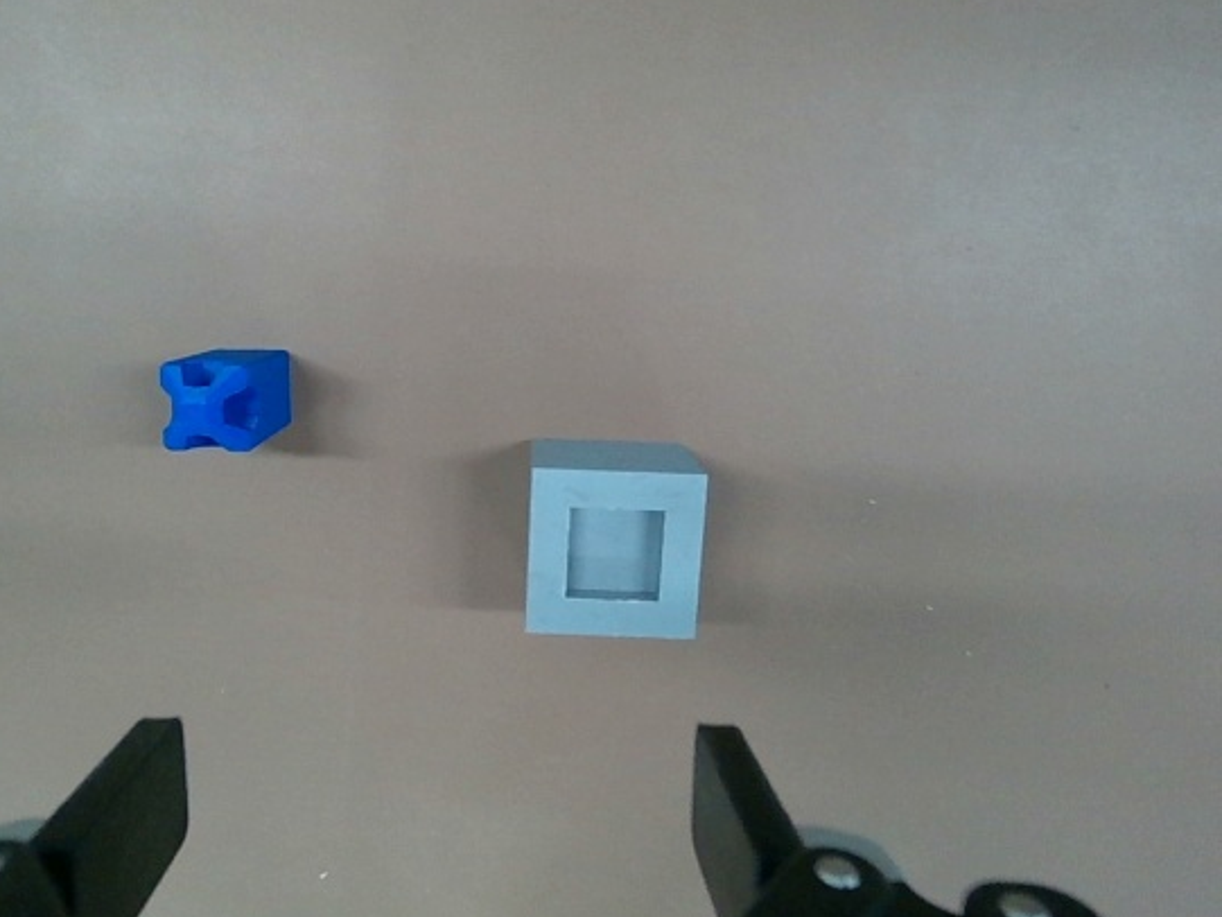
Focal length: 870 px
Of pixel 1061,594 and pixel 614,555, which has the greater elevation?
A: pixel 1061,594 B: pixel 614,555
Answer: B
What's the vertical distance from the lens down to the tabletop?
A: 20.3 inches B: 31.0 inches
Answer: A
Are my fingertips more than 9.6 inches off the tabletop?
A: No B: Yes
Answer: B
